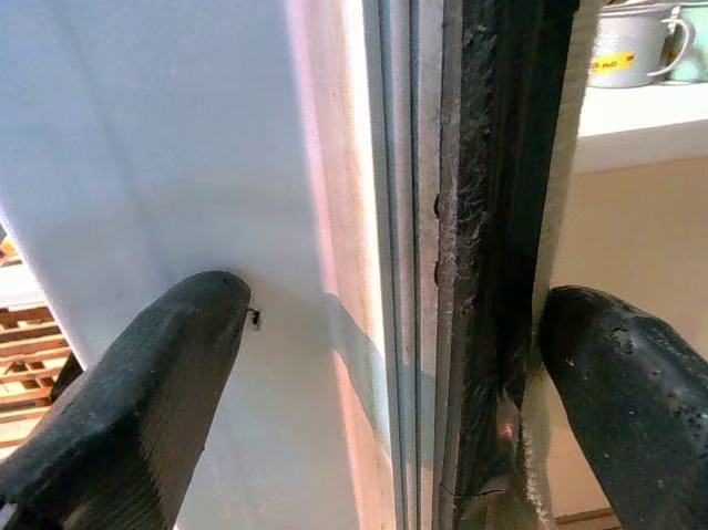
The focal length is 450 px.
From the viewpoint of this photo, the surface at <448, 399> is 9.7 centimeters away.
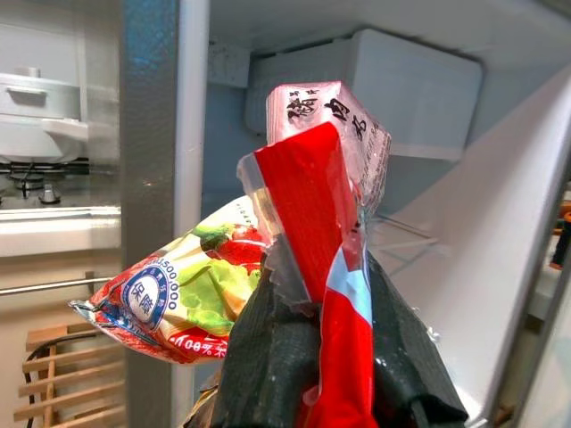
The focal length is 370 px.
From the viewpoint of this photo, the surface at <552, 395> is 37.2 centimeters away.
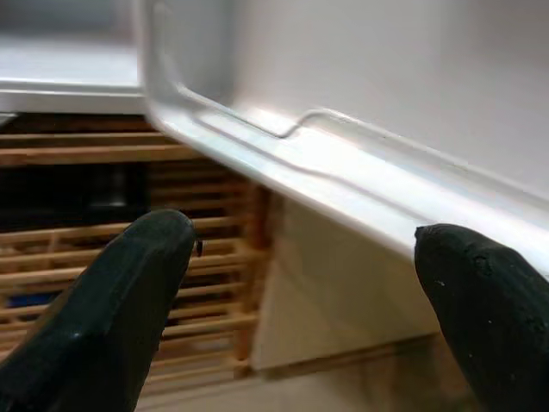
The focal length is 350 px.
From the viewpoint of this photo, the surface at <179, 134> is 25.2 centimeters away.
